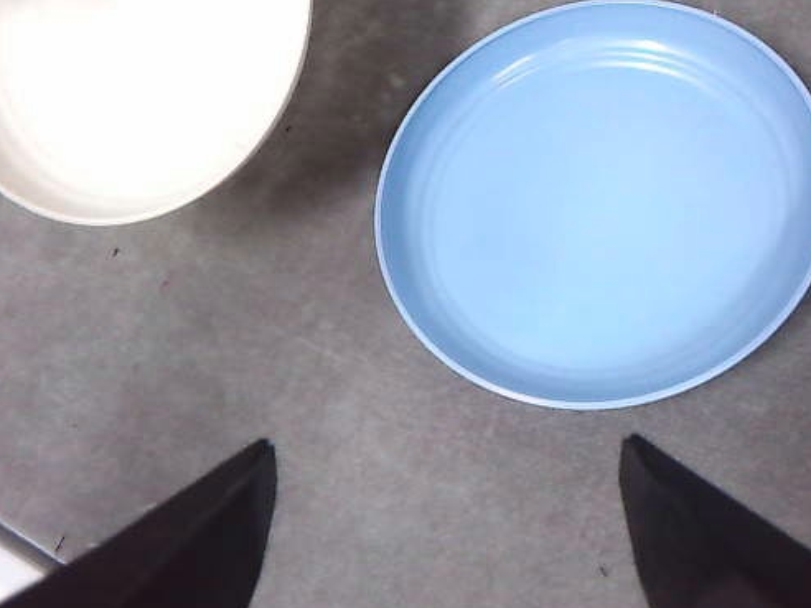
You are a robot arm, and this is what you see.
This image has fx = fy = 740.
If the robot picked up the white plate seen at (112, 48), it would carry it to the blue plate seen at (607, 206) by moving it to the right in the frame.
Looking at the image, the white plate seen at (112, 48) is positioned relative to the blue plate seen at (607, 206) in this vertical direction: up.
